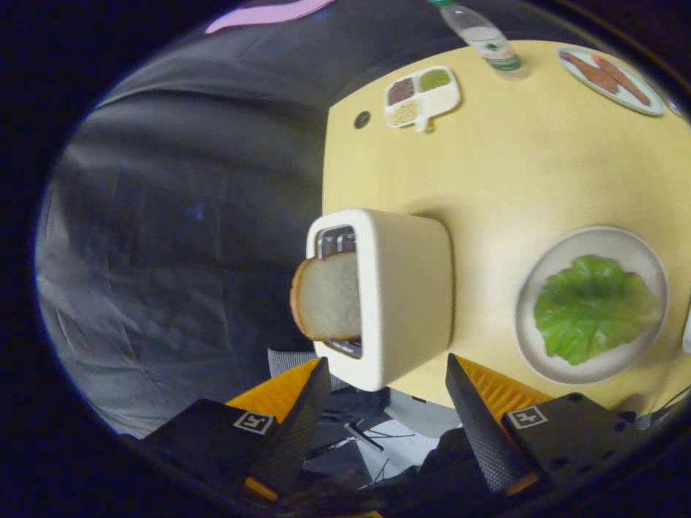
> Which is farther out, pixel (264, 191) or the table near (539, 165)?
pixel (264, 191)
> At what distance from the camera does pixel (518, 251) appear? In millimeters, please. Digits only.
241
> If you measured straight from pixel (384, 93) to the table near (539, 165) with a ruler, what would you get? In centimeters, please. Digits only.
39.7
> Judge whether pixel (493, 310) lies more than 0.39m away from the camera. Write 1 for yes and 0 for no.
0
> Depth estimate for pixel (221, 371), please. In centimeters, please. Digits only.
67.0
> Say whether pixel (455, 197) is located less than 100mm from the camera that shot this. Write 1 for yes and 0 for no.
0
